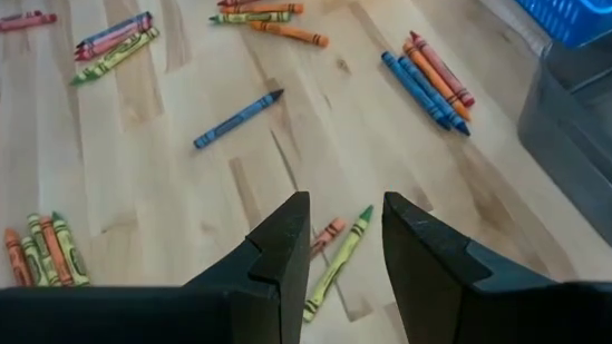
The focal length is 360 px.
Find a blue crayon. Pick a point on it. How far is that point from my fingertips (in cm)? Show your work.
Where the fingertips would meet: pixel (355, 213), depth ≈ 10.9 cm
Blue crayon: pixel (270, 98), depth ≈ 32.4 cm
Ahead = object depth − fingertip depth = 32.4 − 10.9 = 21.5 cm
Right of the fingertips ≈ -5.4 cm
Down from the fingertips ≈ -6.5 cm
Straight-line distance = √(ahead² + right² + down²) = √(21.5² + (-5.4)² + (-6.5)²) = 23.1 cm
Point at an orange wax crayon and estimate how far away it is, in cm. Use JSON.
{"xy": [411, 51], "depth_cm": 31.8}
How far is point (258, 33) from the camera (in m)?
0.369
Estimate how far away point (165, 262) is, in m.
0.279
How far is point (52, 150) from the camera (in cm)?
35.0
